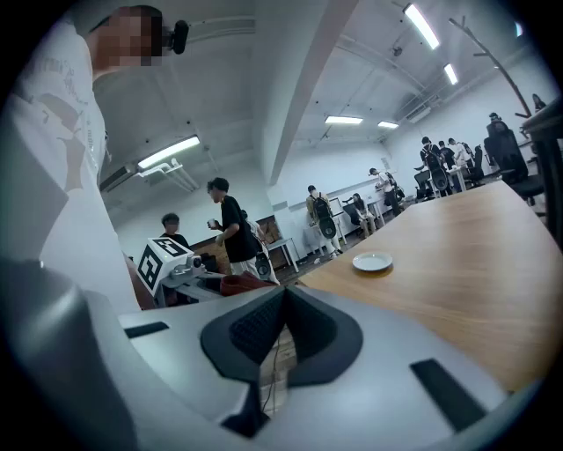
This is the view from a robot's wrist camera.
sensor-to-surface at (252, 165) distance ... 3.18 m
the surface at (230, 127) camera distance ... 2.20 m
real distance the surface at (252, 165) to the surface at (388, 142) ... 5.34 m
